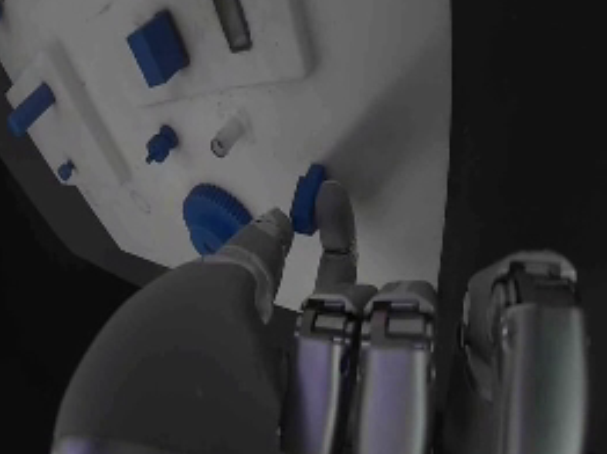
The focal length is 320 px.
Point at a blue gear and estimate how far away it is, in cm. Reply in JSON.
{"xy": [214, 216], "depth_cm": 20.5}
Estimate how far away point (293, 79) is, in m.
0.115
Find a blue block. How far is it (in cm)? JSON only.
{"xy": [161, 54], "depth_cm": 12.0}
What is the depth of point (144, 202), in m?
0.278
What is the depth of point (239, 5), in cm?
10.2
